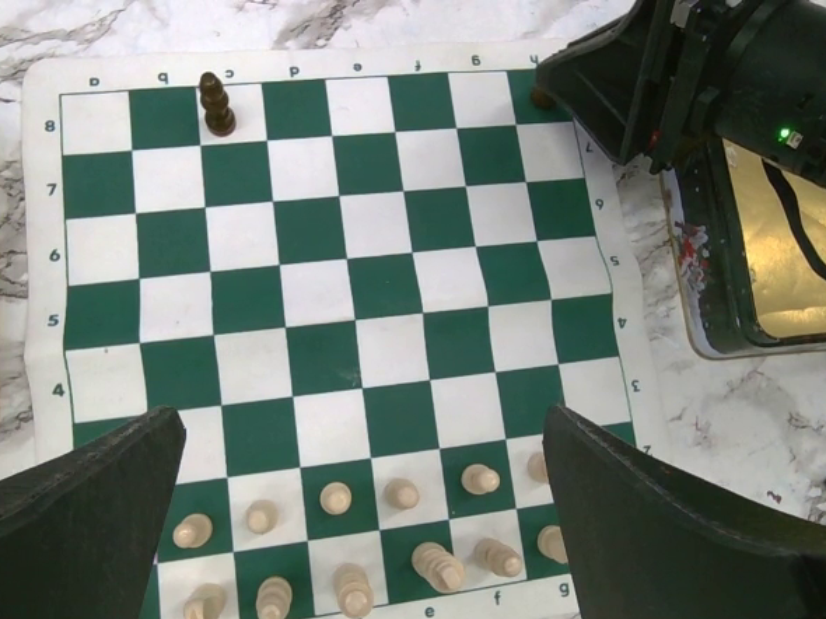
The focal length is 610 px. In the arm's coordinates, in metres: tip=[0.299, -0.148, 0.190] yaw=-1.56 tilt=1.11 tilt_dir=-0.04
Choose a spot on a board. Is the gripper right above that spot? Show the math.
Board: pixel (342, 279)
Going straight down, the gripper lands at: (338, 456)
Gap right in the image: about 0.000 m
Gap up in the image: about 0.096 m
Image right, in the arm's axes = (cos(yaw), sin(yaw)) = (cos(-1.56), sin(-1.56)) = (0.011, -1.000)
Image up, in the arm's axes = (-sin(yaw), cos(yaw)) = (1.000, 0.011)
Move = gap right * image right + gap up * image up = 0.000 * (0.011, -1.000) + 0.096 * (1.000, 0.011) = (0.096, 0.001) m
Goal = tip + move = (0.299, -0.148) + (0.096, 0.001) = (0.395, -0.147) m
Distance to move = sqrt(0.096^2 + 0.001^2) = 0.096 m
Lined up (within 0.02 m)? 0.096 >= 0.02, so no
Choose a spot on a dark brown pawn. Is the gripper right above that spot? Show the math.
Dark brown pawn: pixel (213, 98)
Going straight down, the gripper lands at: (338, 456)
Gap right in the image: about -0.069 m
Gap up in the image: about 0.180 m
Image right, in the arm's axes = (cos(yaw), sin(yaw)) = (cos(-1.56), sin(-1.56)) = (0.011, -1.000)
Image up, in the arm's axes = (-sin(yaw), cos(yaw)) = (1.000, 0.011)
Move = gap right * image right + gap up * image up = -0.069 * (0.011, -1.000) + 0.180 * (1.000, 0.011) = (0.179, 0.071) m
Goal = tip + move = (0.299, -0.148) + (0.179, 0.071) = (0.478, -0.077) m
Distance to move = sqrt(0.179^2 + 0.071^2) = 0.193 m
Lined up (within 0.02 m)? 0.193 >= 0.02, so no
